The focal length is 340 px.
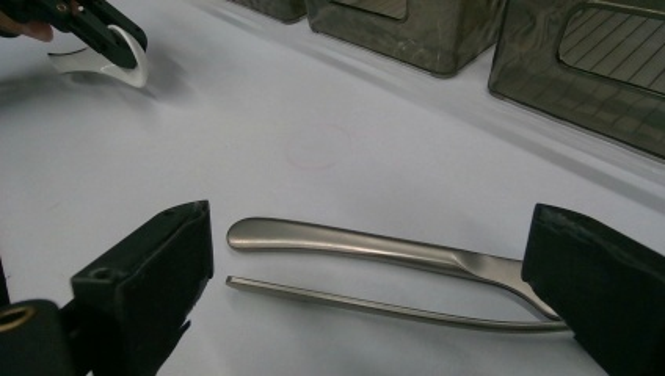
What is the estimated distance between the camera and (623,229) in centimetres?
14.2

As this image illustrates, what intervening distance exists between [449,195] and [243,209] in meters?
0.107

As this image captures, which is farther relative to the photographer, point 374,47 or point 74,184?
point 374,47

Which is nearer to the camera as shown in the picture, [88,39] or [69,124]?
[88,39]

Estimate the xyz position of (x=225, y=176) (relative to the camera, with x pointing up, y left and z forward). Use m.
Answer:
(0.007, 0.063, 0.202)

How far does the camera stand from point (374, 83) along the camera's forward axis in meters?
0.237

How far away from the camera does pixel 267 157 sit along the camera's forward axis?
8.14 inches

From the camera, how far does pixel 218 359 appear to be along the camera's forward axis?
136mm

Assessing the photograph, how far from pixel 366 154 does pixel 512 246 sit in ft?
0.288

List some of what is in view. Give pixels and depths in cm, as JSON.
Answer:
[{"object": "metal knife", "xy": [353, 238], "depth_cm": 15.8}, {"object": "thin metal rod", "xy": [377, 307], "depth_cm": 13.6}]

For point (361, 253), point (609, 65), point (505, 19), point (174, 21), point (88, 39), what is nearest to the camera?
point (361, 253)

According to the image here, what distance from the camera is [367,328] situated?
0.439ft

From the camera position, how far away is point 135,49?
243 mm

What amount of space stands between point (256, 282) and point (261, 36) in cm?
24.6

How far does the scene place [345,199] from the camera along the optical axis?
0.577 feet

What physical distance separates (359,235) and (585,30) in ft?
0.753

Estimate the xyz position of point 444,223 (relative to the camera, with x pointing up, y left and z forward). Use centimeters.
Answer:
(-1.6, -5.3, 15.8)

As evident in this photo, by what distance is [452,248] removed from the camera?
146 mm
